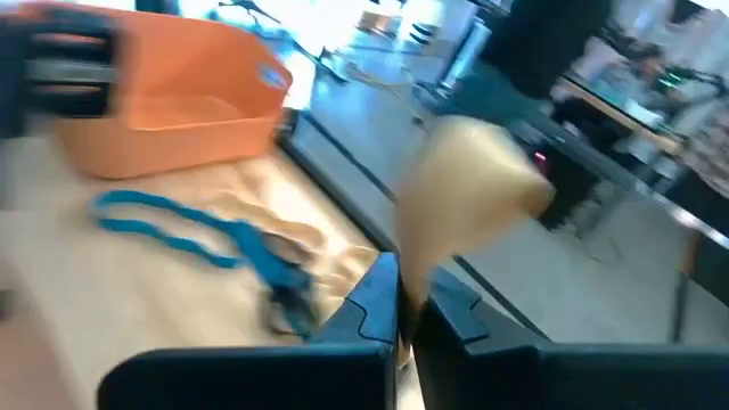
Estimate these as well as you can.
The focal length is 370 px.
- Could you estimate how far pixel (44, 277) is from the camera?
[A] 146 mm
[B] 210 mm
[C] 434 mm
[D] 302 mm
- [D] 302 mm
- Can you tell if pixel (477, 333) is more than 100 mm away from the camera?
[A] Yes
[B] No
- [B] No
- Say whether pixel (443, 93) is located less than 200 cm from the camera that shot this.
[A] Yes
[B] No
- [B] No
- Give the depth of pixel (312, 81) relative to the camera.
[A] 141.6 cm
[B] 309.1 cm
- [B] 309.1 cm
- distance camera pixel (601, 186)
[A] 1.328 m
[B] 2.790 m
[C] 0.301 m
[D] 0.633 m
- [B] 2.790 m
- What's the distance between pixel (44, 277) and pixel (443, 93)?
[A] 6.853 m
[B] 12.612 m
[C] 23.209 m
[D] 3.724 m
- [D] 3.724 m
